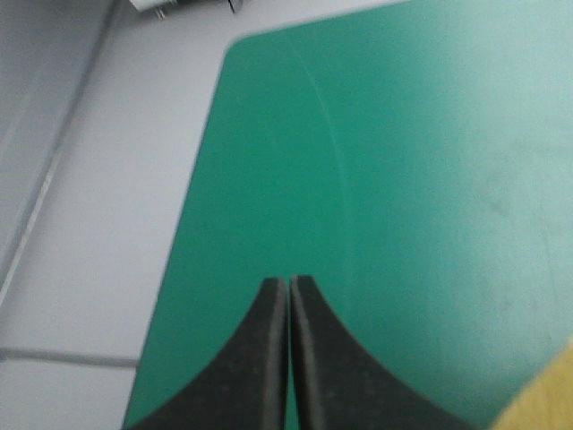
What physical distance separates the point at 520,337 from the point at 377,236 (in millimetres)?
128

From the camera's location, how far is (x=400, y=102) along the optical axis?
0.440 m

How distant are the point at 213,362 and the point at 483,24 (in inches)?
18.31

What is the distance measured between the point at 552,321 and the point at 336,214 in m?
0.184

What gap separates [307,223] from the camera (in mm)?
419

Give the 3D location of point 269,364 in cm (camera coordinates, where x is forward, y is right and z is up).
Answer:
(7.7, -0.2, -3.0)

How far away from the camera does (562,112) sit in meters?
0.374

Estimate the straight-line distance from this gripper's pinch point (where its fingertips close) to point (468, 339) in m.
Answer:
0.259

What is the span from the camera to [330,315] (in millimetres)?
94

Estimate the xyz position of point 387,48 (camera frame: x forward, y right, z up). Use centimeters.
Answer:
(47.5, 11.1, 15.4)

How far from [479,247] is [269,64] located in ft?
1.042

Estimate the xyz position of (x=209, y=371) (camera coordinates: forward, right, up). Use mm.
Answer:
(75, -12, -30)

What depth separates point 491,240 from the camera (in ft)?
1.155

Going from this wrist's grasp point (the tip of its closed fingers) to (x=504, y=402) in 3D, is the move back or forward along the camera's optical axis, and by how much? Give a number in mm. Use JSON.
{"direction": "forward", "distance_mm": 183}

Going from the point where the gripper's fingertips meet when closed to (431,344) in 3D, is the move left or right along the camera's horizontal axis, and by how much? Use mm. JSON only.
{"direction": "right", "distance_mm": 110}

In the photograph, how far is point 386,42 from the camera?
0.480 metres

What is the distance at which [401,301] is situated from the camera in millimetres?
357

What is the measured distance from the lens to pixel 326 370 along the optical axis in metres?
0.074

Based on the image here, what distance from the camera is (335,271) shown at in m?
0.388

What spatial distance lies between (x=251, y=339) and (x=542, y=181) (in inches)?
13.68

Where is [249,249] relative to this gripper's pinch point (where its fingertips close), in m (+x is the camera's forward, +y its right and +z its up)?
(0.311, -0.034, -0.024)

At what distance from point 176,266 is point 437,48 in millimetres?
346
